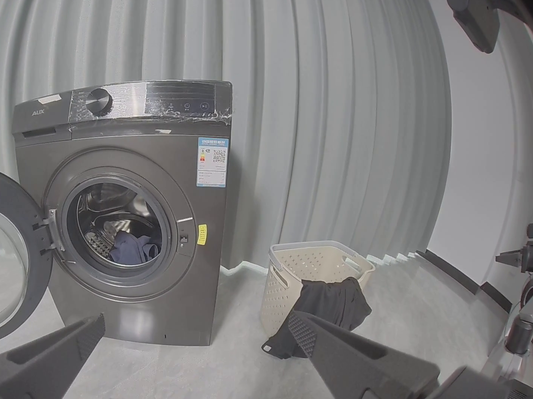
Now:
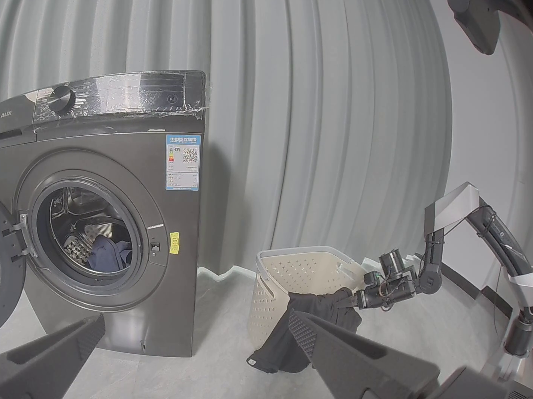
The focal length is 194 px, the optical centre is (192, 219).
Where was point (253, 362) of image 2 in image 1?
[268, 348]
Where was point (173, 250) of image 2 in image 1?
[200, 241]
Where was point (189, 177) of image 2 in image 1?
[218, 175]
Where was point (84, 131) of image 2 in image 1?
[120, 132]
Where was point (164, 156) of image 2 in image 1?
[196, 156]
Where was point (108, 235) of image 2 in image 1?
[126, 231]
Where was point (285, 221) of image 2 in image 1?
[292, 218]
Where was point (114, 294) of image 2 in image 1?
[140, 284]
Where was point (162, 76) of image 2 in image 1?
[195, 84]
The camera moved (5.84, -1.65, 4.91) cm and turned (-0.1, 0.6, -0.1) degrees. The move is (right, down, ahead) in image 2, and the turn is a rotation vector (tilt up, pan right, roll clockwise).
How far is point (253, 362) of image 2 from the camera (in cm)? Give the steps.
Same point in image 1: (268, 348)
Lens distortion: too large to triangulate
Depth by eye ≈ 52.5 cm
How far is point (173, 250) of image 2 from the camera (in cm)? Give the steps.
Same point in image 1: (200, 241)
Lens distortion: small
With the camera's turn undone = (200, 241) rotated by (0.1, -0.6, 0.1) degrees = (198, 241)
Parallax in x = 198 - 173 = 25 px
Pixels from centre = 198 - 192 = 6 px
Depth = (focal length * move right - pixels from centre * move ahead) / parallax = (194 * 5.84 - 6 * 4.91) / 25 = (1132.96 - 29.46) / 25 = 1103.5 / 25 = 44.1 cm
